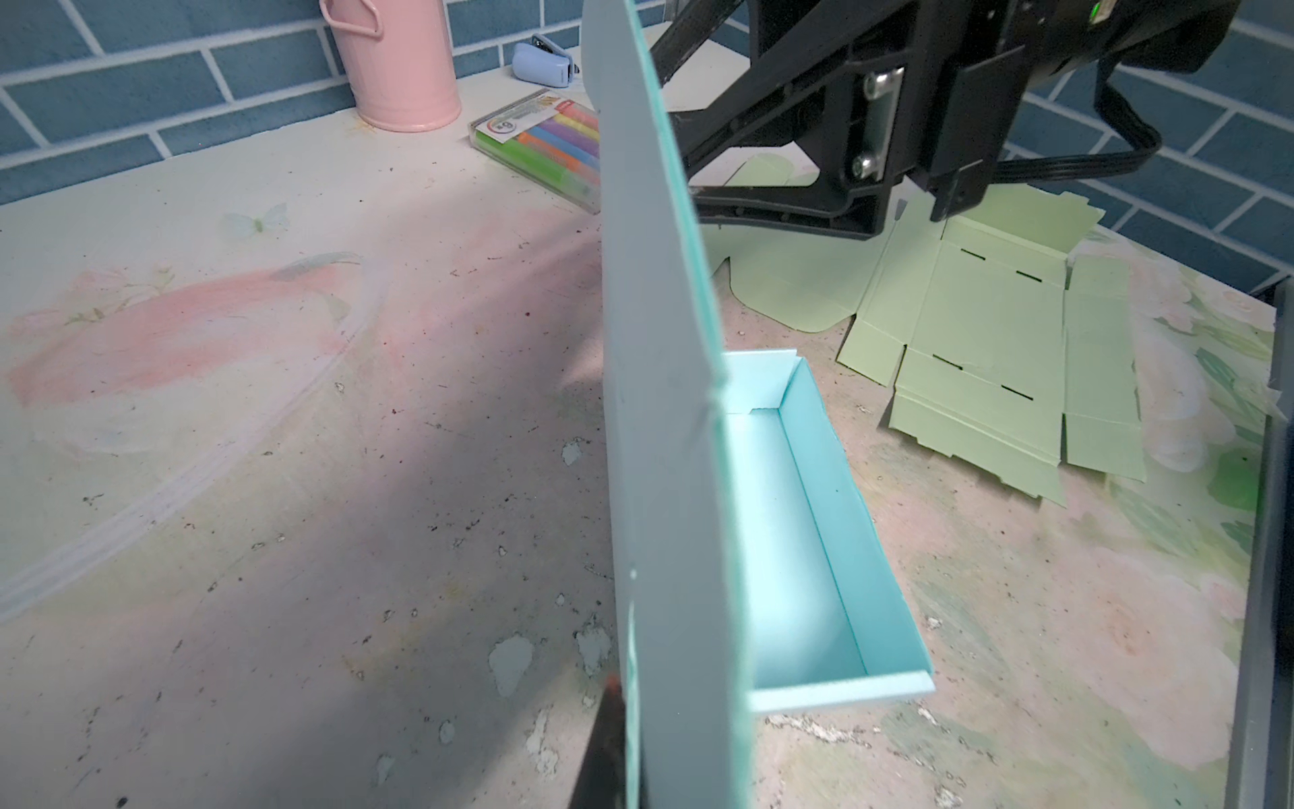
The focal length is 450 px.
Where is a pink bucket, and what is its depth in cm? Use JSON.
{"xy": [393, 35], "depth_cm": 35.9}
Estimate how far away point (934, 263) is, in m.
0.379
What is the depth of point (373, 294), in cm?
30.3
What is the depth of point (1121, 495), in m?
0.273
